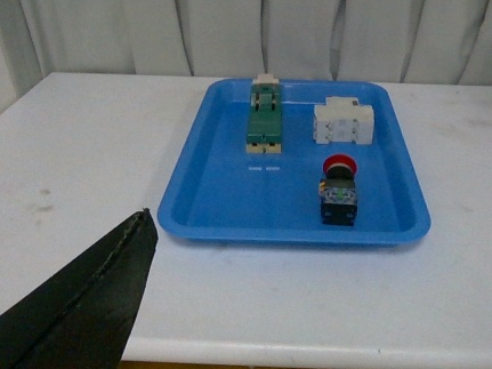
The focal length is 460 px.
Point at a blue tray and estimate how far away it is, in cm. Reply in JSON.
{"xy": [212, 194], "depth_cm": 50.8}
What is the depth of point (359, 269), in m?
0.422
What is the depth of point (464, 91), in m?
0.731
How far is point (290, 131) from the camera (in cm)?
61.8
